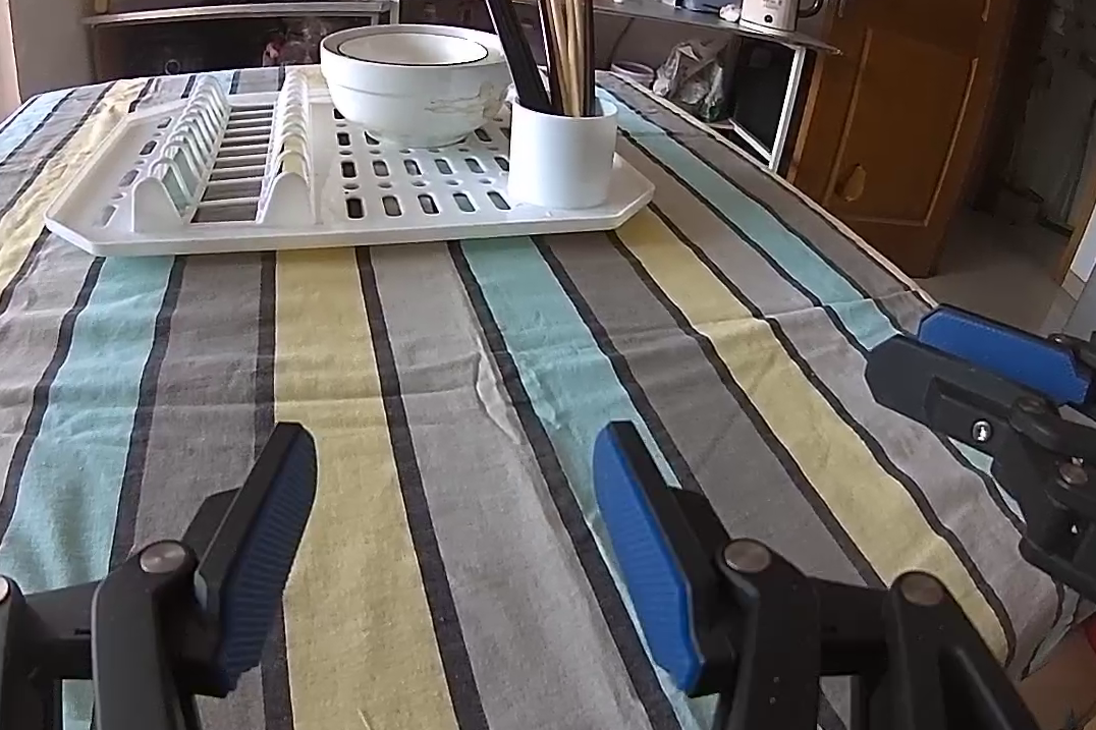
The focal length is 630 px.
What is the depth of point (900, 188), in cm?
157.4
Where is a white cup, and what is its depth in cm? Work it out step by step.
Position in the image: (557, 156)
Opposite edges: (510, 149), (613, 153)
Size in pixels = √((613 - 510)² + (153 - 149)²) = 103 px
True size ≈ 6.2 cm
Depth = focal length × true size / size in pixels = 630 × 6.2 / 103 = 37.9 cm
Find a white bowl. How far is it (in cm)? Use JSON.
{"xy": [422, 87], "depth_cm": 40.0}
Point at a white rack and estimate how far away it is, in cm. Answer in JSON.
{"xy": [212, 170], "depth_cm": 40.3}
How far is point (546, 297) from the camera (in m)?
0.312
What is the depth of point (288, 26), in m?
1.331
